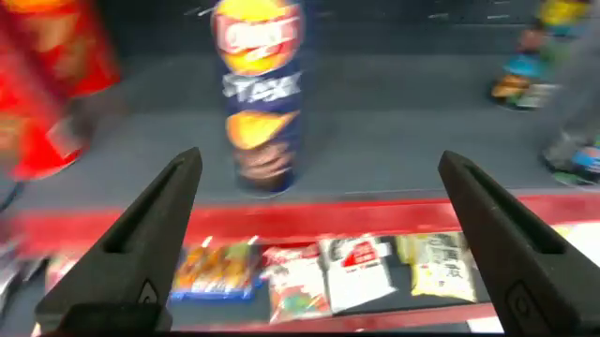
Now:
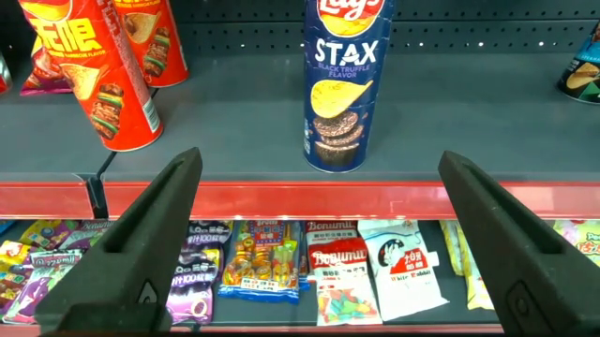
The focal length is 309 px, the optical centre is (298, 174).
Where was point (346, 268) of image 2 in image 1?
[297, 264]
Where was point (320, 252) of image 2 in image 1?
[272, 249]
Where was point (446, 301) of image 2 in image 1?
[394, 290]
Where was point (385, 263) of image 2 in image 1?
[336, 258]
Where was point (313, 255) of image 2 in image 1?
[265, 253]
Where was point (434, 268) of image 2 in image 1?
[382, 258]
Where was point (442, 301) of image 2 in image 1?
[390, 290]
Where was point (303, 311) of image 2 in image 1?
[255, 311]
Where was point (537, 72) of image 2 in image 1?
[470, 76]
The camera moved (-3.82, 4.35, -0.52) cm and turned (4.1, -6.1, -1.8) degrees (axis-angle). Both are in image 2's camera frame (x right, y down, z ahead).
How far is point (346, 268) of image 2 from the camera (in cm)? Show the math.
Match in image 1: (297, 264)
Lens distortion: small
With the camera's turn undone = (297, 264) rotated by (-4.1, 6.1, 1.8) degrees = (327, 290)
Shift in y = 290 - 268 = 22 px
Pixels from centre = 290 - 174 = 116 px
Depth = (focal length · move down - pixels from centre · move ahead) / shift = (309 · 4.35 - 116 · (-0.52)) / 22 = (1344.15 - (-60.32)) / 22 = 1404.47 / 22 = 63.8 cm
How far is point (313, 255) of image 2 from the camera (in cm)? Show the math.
Match in image 1: (265, 253)
Lens distortion: small
With the camera's turn undone = (265, 253) rotated by (-4.1, 6.1, 1.8) degrees = (295, 276)
Shift in y = 276 - 255 = 21 px
Pixels from centre = 276 - 174 = 102 px
Depth = (focal length · move down - pixels from centre · move ahead) / shift = (309 · 4.35 - 102 · (-0.52)) / 21 = (1344.15 - (-53.04)) / 21 = 1397.19 / 21 = 66.5 cm
